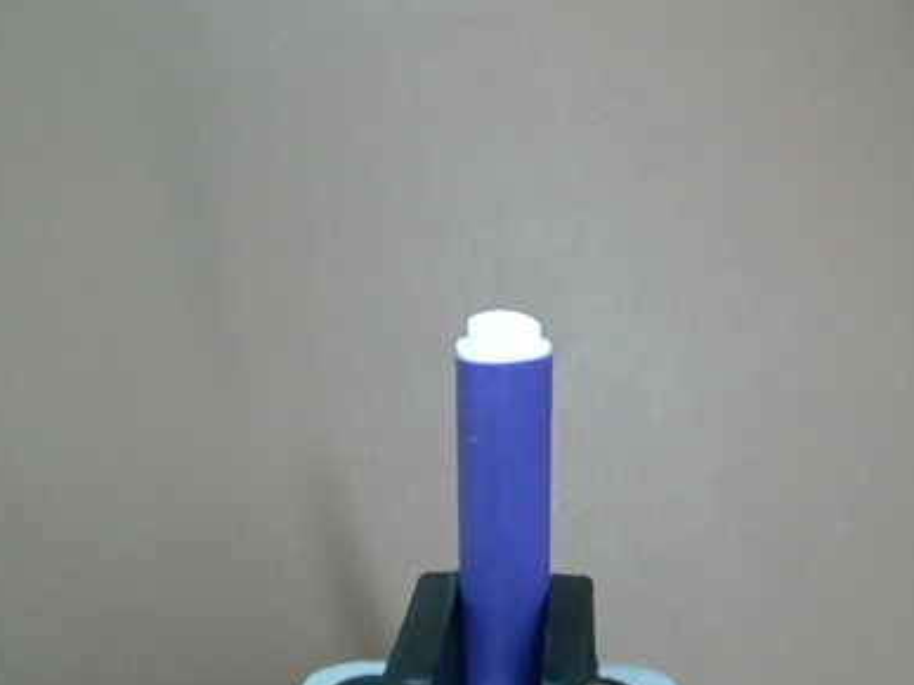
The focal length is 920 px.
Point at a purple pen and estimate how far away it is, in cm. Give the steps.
Position in the image: (501, 353)
Opposite edges: (461, 576), (549, 576)
Size in pixels = 549 − 461 = 88 px
True size ≈ 1.4 cm
Distance = focal length × true size / size in pixels = 920 × 1.4 / 88 = 14.6 cm
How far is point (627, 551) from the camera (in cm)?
37.2
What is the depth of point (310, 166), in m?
0.399
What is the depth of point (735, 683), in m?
0.364
